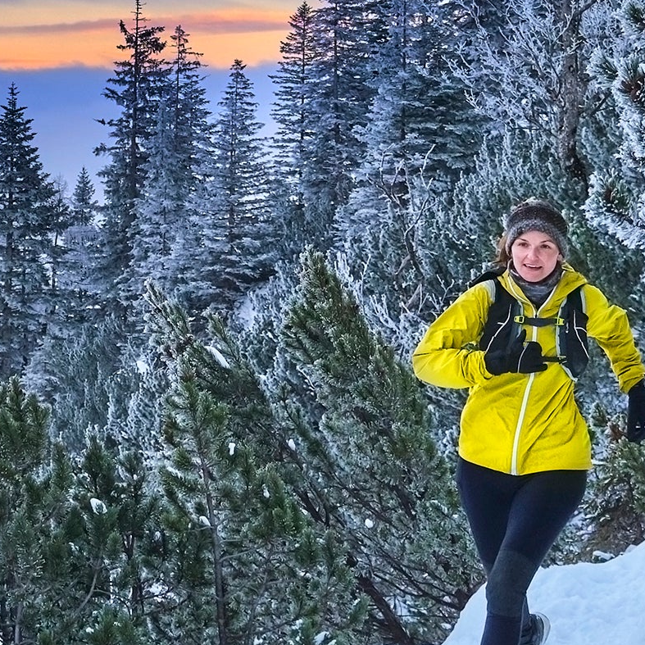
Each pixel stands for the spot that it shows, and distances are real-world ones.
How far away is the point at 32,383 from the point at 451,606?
26446 millimetres

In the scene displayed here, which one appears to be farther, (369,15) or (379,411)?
(369,15)

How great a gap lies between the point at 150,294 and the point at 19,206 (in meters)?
27.0

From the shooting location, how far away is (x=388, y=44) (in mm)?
35421

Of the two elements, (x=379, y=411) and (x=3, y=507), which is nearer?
(x=3, y=507)

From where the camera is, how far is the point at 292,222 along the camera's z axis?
36692 mm

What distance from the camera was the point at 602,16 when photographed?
49.5 ft

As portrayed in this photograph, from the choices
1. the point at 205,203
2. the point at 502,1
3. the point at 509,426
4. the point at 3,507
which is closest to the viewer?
the point at 509,426

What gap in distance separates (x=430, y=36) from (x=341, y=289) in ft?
95.7

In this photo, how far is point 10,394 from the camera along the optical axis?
6.98m

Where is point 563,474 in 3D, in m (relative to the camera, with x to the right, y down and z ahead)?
(0.99, 0.62, 3.65)

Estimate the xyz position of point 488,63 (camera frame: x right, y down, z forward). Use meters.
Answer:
(3.19, -4.97, 17.52)

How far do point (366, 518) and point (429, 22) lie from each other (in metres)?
31.4

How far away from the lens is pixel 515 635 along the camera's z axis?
11.7ft

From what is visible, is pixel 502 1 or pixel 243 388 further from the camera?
pixel 502 1

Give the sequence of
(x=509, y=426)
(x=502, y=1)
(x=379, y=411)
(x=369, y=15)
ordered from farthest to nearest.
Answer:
1. (x=369, y=15)
2. (x=502, y=1)
3. (x=379, y=411)
4. (x=509, y=426)

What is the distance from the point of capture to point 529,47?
15.7m

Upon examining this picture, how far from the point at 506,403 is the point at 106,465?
442 cm

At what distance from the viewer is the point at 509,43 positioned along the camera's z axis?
16.8m

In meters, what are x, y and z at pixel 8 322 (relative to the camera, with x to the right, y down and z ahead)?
(-11.20, 0.03, 32.78)

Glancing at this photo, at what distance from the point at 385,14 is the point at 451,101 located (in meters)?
11.3

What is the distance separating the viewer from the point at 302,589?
6654mm

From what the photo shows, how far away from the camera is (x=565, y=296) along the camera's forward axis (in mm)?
3804
